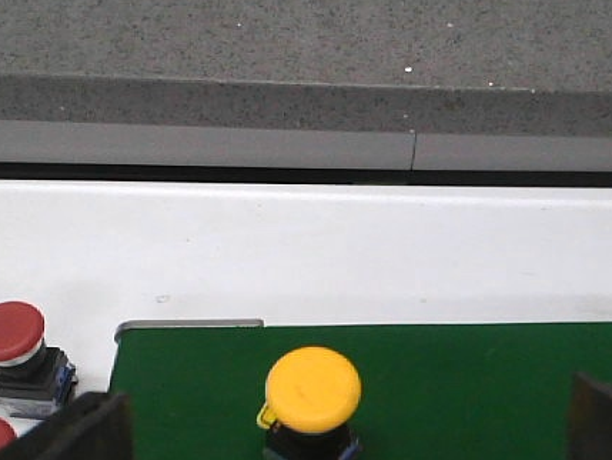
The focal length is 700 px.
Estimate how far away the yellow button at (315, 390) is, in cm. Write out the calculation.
Actual size ≈ 3.8 cm
Edges: (266, 390), (360, 390)
Size in the image = 360 - 266 = 94 px
Distance from the camera = focal length * actual size / size in the image = 700 * 3.8 / 94 = 28.3 cm
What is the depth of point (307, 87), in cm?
48.8
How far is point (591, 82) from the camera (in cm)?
49.3
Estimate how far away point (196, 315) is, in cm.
47.3
